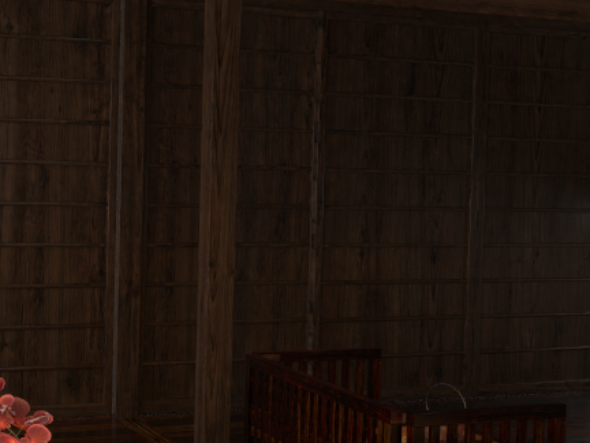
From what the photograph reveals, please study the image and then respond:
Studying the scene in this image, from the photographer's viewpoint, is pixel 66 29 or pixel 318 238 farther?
pixel 318 238

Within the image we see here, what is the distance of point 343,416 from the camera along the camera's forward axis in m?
3.91

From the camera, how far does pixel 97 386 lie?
18.9 feet

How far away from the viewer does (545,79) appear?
264 inches

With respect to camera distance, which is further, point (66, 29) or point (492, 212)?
point (492, 212)

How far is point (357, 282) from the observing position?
626cm

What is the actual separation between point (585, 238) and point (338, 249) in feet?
5.09

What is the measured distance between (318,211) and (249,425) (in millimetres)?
1788

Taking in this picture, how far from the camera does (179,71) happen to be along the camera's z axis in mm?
5847

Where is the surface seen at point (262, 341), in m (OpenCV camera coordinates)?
(-0.16, 0.60, 6.12)

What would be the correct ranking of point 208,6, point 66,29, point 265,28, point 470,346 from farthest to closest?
point 470,346 → point 265,28 → point 66,29 → point 208,6

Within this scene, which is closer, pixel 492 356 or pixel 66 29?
pixel 66 29

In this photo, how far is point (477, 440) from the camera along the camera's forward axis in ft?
14.0

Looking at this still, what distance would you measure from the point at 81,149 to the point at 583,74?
2894 millimetres

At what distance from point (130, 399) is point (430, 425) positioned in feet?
8.06

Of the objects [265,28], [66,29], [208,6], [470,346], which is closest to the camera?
[208,6]

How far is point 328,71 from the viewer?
6142 millimetres

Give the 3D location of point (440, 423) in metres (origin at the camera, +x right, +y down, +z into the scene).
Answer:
(0.43, 0.60, 3.63)

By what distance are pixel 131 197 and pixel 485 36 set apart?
2144mm

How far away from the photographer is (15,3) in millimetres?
5487

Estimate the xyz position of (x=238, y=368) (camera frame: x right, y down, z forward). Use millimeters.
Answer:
(-285, 736, 6066)

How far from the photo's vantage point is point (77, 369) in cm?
571

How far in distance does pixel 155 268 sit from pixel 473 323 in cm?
182
